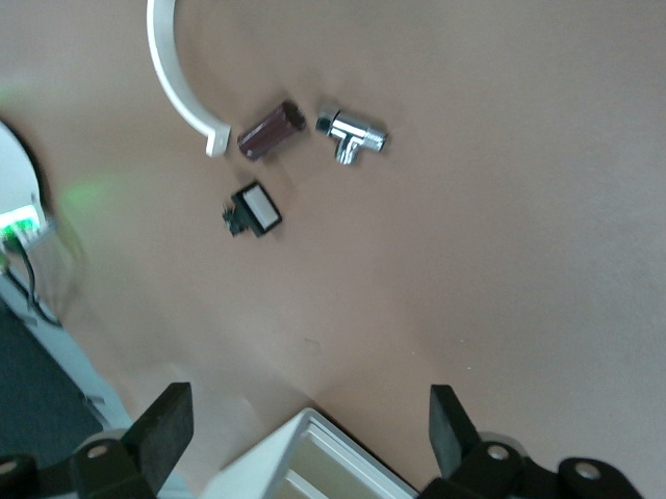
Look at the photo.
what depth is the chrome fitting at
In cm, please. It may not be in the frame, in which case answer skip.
Approximately 33.2 centimetres.
